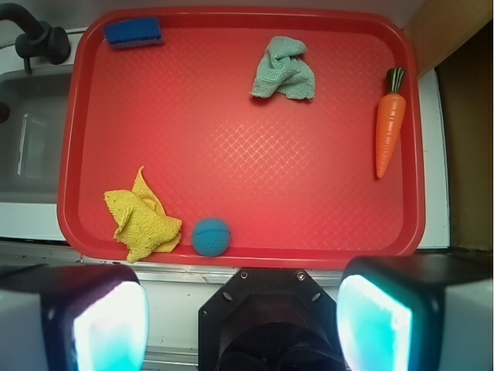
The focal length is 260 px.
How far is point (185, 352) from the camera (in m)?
0.276
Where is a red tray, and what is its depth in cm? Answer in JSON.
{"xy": [240, 165], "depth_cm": 29.2}
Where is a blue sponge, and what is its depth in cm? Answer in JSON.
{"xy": [133, 32], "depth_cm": 29.9}
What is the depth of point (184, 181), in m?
0.293
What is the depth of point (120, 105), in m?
0.305
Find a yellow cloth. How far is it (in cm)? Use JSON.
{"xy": [140, 220], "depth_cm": 24.1}
